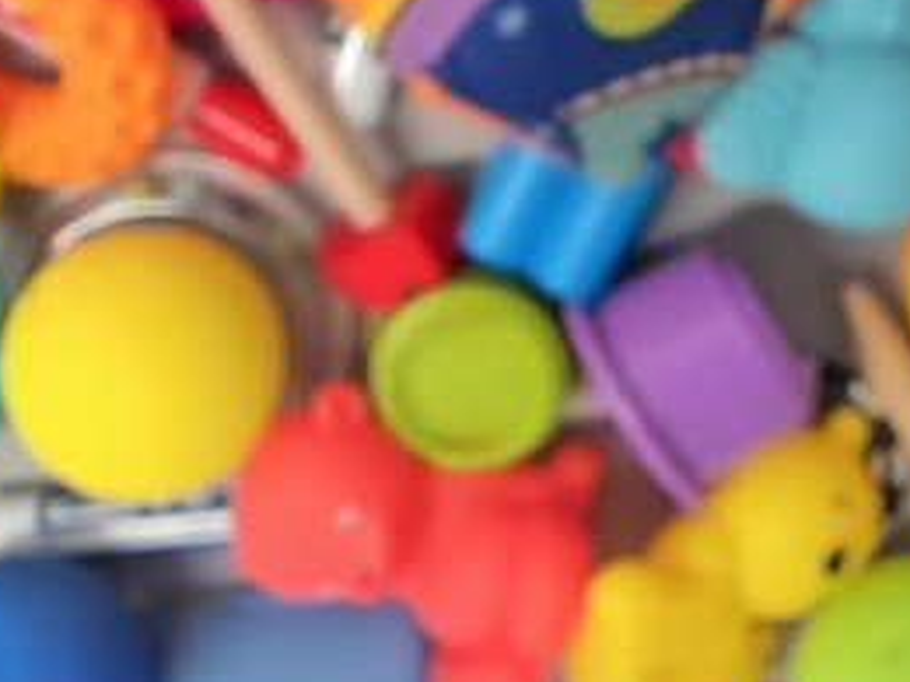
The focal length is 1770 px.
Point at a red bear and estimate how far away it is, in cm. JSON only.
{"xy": [407, 540], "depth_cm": 40.6}
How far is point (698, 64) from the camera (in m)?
0.357
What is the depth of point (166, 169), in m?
0.421
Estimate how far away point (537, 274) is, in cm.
40.2
